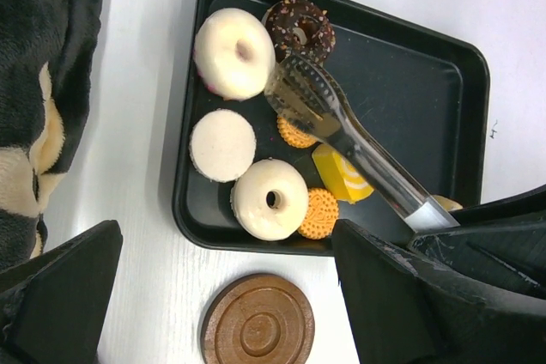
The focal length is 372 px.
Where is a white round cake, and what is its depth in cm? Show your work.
Position in the image: (223, 144)
Opposite edges: (200, 173), (244, 118)
Size in pixels = √((244 − 200)² + (173 − 118)²) = 70 px
Actual size ≈ 5.8 cm
Distance = focal length × actual size / size in pixels = 372 × 5.8 / 70 = 30.8 cm
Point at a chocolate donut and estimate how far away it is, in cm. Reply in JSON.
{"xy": [300, 28], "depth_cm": 33.2}
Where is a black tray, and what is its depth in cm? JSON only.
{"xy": [410, 68], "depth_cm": 40.5}
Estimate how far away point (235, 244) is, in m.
0.31
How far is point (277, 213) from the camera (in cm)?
31.4
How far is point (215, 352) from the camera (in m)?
0.32
